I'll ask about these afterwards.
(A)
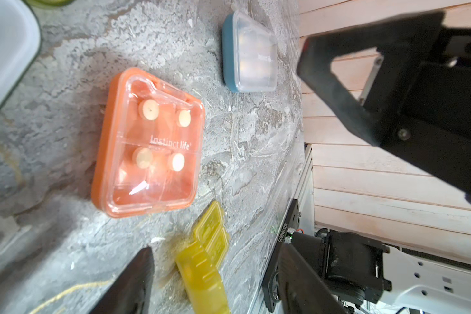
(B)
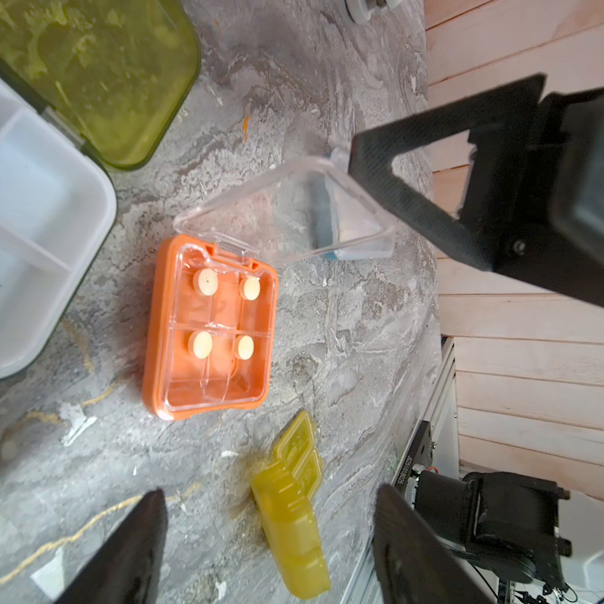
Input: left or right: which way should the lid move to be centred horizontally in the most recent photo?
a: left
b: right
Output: b
